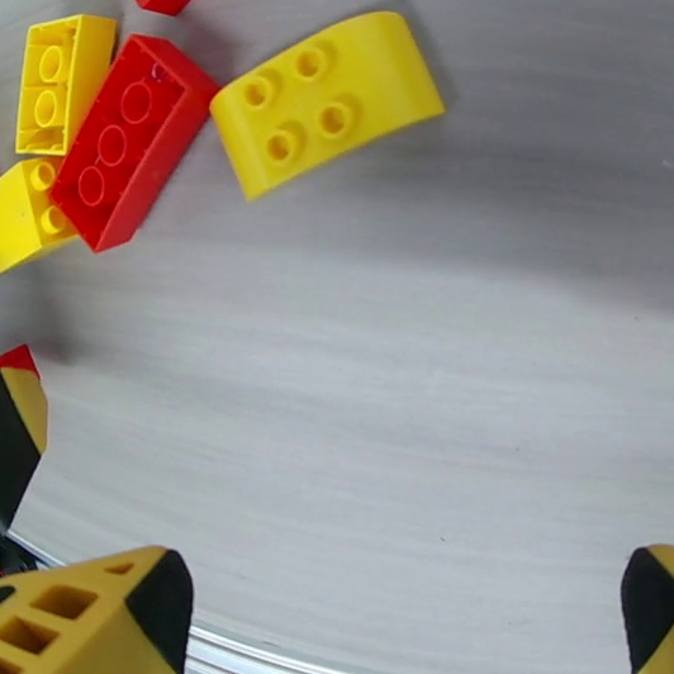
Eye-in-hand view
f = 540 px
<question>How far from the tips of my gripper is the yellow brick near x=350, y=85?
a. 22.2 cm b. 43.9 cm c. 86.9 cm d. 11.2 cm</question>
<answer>d</answer>
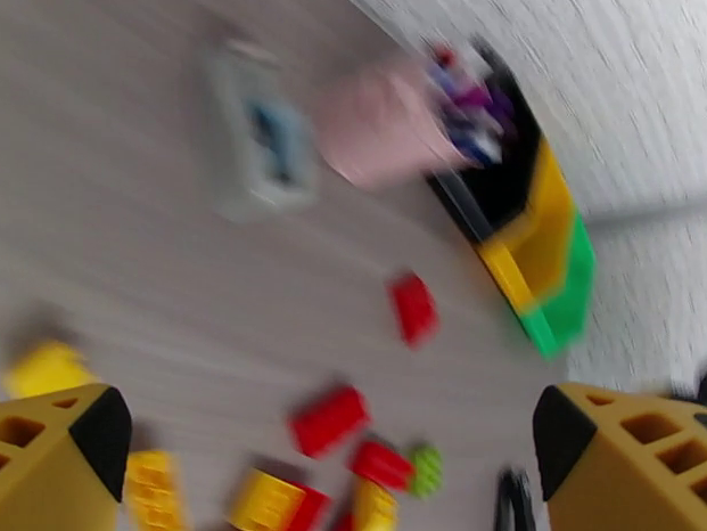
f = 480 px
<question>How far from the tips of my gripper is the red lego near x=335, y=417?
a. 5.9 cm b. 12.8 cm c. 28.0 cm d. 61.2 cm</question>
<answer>c</answer>
